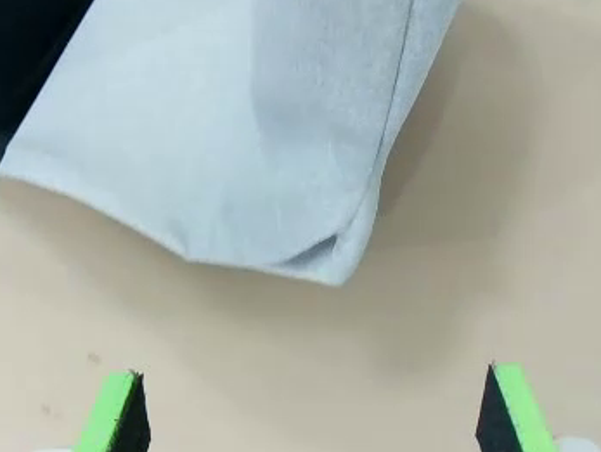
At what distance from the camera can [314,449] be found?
0.407m

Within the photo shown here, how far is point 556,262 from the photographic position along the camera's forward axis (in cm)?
41.5

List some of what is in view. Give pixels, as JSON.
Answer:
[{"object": "pants", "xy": [293, 94]}]

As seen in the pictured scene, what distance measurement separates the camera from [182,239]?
1.572 feet

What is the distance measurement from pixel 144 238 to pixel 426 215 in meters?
0.219

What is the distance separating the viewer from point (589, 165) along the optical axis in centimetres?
43.1

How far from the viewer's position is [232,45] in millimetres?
533

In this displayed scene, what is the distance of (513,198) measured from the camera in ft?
1.432

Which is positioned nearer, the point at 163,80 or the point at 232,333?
the point at 232,333

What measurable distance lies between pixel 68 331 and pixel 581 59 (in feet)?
1.528

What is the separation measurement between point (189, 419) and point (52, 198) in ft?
0.762

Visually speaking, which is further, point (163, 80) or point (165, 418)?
point (163, 80)

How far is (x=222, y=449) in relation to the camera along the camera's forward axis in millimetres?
419

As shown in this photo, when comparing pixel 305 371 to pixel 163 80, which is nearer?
pixel 305 371

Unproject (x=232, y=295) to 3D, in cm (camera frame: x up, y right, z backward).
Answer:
(-5.1, -4.9, -45.6)

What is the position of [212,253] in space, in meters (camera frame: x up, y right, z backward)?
(-0.021, -0.066, -0.469)

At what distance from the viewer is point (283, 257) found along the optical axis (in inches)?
17.72

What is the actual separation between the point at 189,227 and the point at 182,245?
1.5 centimetres
